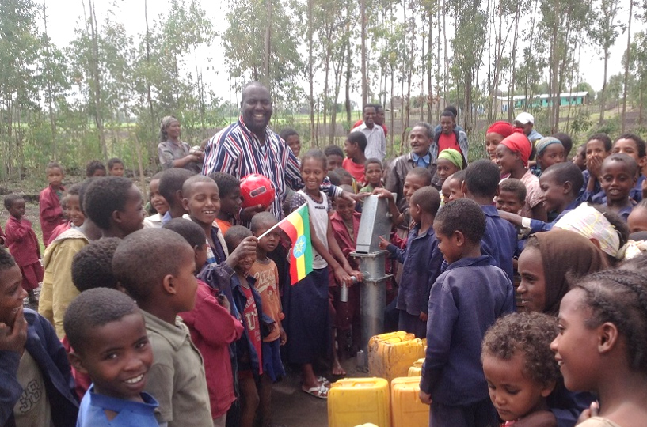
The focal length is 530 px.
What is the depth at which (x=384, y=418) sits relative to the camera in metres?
3.27

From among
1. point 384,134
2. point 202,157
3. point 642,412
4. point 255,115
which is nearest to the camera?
point 642,412

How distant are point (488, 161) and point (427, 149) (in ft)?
7.70

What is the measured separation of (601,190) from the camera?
14.6ft

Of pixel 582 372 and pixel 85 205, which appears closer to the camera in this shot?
pixel 582 372

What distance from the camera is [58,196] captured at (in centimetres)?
764

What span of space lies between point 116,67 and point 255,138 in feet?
41.5

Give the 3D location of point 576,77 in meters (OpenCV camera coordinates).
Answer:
(9.62, -5.19, 20.20)

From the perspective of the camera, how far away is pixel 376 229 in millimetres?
4293

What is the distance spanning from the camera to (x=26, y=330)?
6.46 feet

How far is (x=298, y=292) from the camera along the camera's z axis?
4.26 m

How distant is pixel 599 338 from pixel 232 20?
52.8ft

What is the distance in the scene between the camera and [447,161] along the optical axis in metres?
4.79

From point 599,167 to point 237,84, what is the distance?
1441cm

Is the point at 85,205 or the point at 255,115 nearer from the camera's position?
the point at 85,205

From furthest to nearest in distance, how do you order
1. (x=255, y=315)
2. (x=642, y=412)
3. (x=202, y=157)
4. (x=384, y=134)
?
(x=384, y=134) > (x=202, y=157) > (x=255, y=315) > (x=642, y=412)

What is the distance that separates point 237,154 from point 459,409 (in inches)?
96.3

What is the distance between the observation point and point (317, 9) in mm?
16547

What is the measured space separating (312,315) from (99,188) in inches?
83.8

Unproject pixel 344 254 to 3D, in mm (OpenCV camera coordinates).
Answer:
(192, 366, 4773)

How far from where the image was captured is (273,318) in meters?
3.69

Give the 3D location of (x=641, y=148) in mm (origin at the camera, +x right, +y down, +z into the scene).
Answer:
(2568, -527, 4293)
